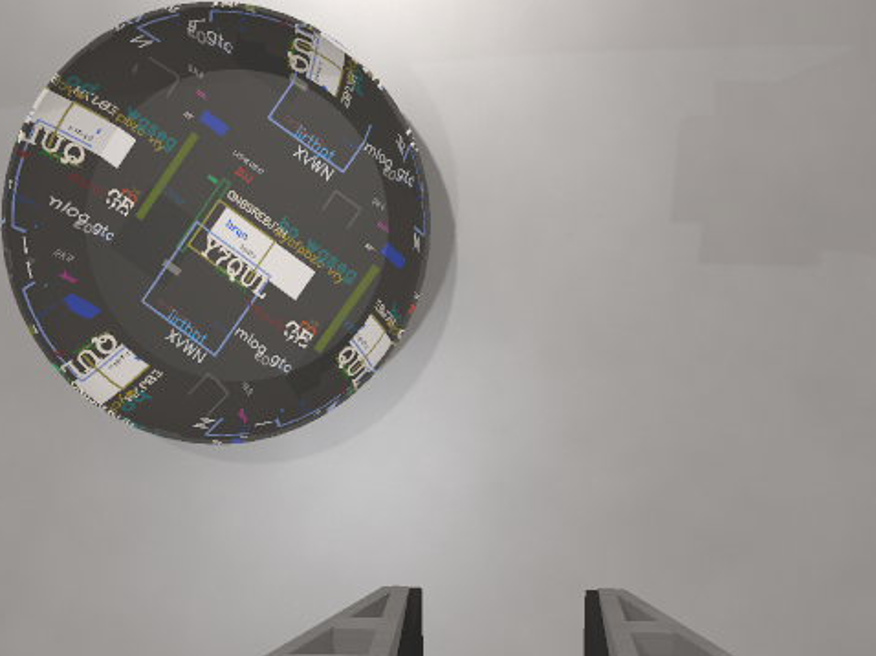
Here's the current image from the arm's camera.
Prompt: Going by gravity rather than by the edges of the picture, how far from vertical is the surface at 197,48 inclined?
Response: 42°

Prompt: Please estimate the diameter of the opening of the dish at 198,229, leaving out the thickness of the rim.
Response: 133 millimetres

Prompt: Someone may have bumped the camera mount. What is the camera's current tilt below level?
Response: 80°

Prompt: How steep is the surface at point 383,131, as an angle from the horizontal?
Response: 50°

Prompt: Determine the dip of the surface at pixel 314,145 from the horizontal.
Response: 0°

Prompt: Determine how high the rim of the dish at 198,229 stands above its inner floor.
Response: 19 millimetres

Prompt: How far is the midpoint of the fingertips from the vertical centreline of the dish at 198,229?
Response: 115 millimetres

